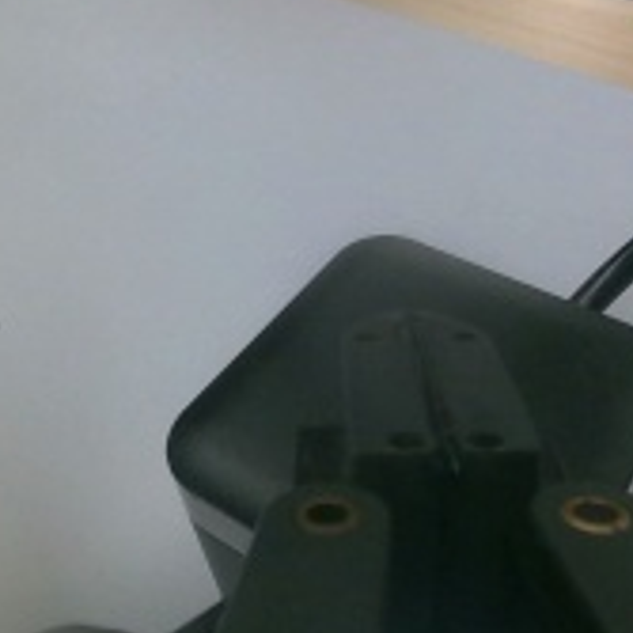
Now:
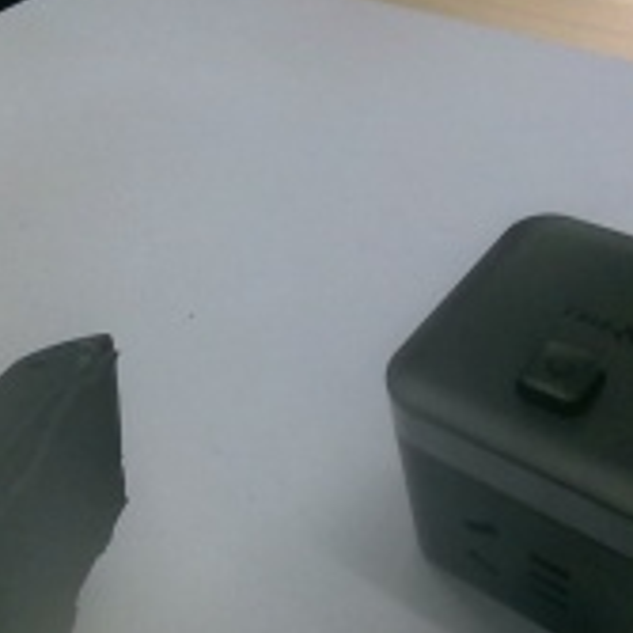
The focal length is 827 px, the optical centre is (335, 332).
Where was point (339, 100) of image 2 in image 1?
[194, 78]
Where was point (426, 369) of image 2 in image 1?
[216, 435]
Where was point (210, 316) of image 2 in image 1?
[19, 328]
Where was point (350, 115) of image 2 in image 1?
[205, 96]
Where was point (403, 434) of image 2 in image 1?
[191, 511]
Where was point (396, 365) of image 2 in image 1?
[180, 428]
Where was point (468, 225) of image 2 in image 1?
[323, 230]
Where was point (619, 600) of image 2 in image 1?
out of view
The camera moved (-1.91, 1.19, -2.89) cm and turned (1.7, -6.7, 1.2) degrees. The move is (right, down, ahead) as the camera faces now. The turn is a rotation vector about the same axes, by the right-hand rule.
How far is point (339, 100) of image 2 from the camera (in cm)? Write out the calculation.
Match in image 1: (194, 78)
Lens distortion: small
With the camera's turn undone = (194, 78) rotated by (-1.7, 6.7, -1.2) degrees = (288, 110)
Parallax in x = 288 - 339 = -51 px
Pixels from centre = 288 - 335 = -47 px
Depth = (focal length × move right - pixels from centre × move ahead) / parallax = (827 × (-1.91) - (-47) × (-2.89)) / (-51) = (-1579.57 - 135.83) / (-51) = -1715.4 / (-51) = 33.6 cm
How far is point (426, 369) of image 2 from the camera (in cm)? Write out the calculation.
Match in image 1: (216, 435)
Lens distortion: small
With the camera's turn undone = (216, 435) rotated by (-1.7, 6.7, -1.2) degrees = (316, 460)
Parallax in x = 316 - 426 = -110 px
Pixels from centre = 316 - 335 = -19 px
Depth = (focal length × move right - pixels from centre × move ahead) / parallax = (827 × (-1.91) - (-19) × (-2.89)) / (-110) = (-1579.57 - 54.91) / (-110) = -1634.48 / (-110) = 14.9 cm
